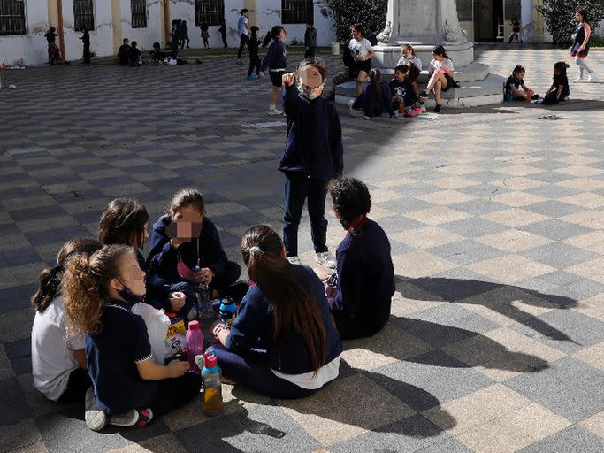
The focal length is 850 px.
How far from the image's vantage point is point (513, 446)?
384 cm

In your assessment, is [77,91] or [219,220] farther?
[77,91]

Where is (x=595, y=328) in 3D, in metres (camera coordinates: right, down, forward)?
(1.78, 0.62, 5.15)

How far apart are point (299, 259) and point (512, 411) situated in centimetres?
282

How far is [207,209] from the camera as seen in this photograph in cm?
834

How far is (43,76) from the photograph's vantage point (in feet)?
80.2

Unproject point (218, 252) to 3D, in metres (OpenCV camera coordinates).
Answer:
(-0.55, 0.17, 5.61)

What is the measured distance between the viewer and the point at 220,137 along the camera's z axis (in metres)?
12.7

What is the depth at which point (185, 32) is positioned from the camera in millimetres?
33074

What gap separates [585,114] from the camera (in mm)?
14324

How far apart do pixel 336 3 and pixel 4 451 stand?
31.7m

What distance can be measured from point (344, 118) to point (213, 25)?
22203 millimetres

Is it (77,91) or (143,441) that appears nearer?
(143,441)

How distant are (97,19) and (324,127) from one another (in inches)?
1020

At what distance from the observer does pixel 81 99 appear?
1836 centimetres

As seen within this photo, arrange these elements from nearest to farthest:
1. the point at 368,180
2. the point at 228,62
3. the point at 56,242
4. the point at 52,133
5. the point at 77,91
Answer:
the point at 56,242 < the point at 368,180 < the point at 52,133 < the point at 77,91 < the point at 228,62

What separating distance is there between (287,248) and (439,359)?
210 cm

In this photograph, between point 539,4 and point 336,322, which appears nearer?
point 336,322

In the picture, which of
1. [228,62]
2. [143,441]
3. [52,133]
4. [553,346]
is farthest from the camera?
[228,62]

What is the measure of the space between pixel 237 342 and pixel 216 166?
630 centimetres

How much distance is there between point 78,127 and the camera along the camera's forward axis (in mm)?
13994

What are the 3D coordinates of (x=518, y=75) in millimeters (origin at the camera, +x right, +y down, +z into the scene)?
(4115, -2863, 16161)

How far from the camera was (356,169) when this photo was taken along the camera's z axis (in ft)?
33.5
